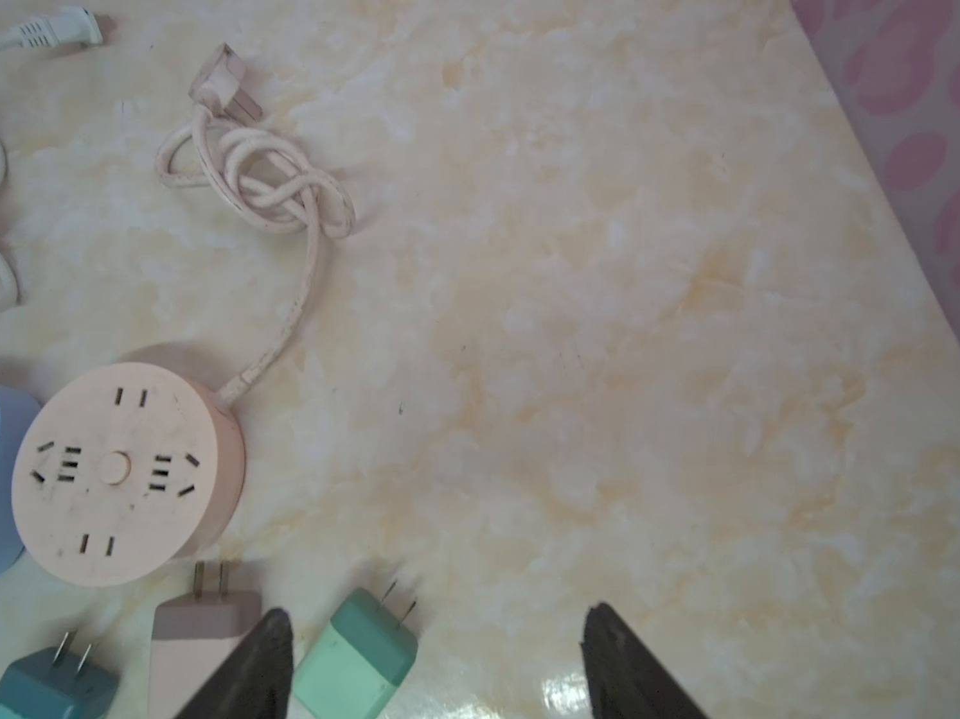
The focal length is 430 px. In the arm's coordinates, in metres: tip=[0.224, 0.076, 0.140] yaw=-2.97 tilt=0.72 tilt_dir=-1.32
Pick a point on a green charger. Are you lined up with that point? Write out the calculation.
Green charger: at (355, 667)
Going straight down, the gripper lands at: (447, 560)
Error right in the picture ≈ -0.040 m
Error up in the picture ≈ -0.040 m
Picture right, in the arm's axes = (cos(yaw), sin(yaw)) = (cos(-2.97), sin(-2.97)) = (-0.985, -0.171)
Picture up, in the arm's axes = (-sin(yaw), cos(yaw)) = (0.171, -0.985)
Move = error right × picture right + error up × picture up = -0.040 × (-0.985, -0.171) + (-0.040) × (0.171, -0.985) = (0.033, 0.046) m
Target = tip + move = (0.224, 0.076) + (0.033, 0.046) = (0.257, 0.122) m
Length of the move = √(0.033² + 0.046²) = 0.057 m
Lined up (within 0.02 m)? 0.057 ≥ 0.02, so no
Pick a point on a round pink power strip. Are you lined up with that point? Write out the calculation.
Round pink power strip: at (132, 453)
Going straight down, the gripper lands at: (447, 560)
Error right in the picture ≈ -0.151 m
Error up in the picture ≈ 0.048 m
Picture right, in the arm's axes = (cos(yaw), sin(yaw)) = (cos(-2.97), sin(-2.97)) = (-0.985, -0.171)
Picture up, in the arm's axes = (-sin(yaw), cos(yaw)) = (0.171, -0.985)
Move = error right × picture right + error up × picture up = -0.151 × (-0.985, -0.171) + 0.048 × (0.171, -0.985) = (0.157, -0.021) m
Target = tip + move = (0.224, 0.076) + (0.157, -0.021) = (0.381, 0.055) m
Length of the move = √(0.157² + (-0.021)²) = 0.158 m
Lined up (within 0.02 m)? 0.158 ≥ 0.02, so no
